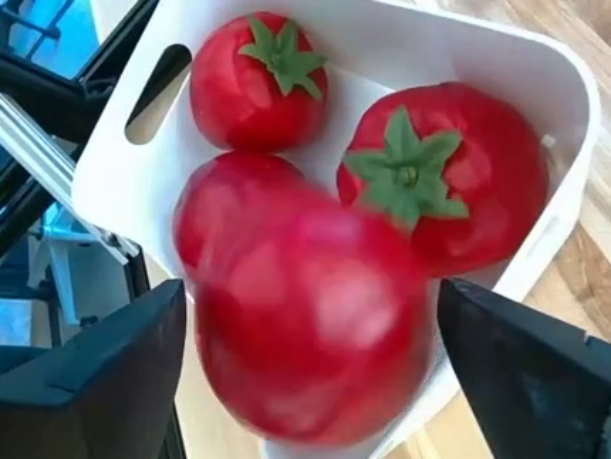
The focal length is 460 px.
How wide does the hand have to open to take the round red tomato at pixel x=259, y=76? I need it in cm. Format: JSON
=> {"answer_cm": 6.3}
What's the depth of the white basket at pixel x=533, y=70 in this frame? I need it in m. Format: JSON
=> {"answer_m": 0.118}
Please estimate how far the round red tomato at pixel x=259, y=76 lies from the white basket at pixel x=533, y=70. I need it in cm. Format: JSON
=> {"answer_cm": 11.0}
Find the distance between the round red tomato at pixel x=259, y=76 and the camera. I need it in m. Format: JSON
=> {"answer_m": 0.195}
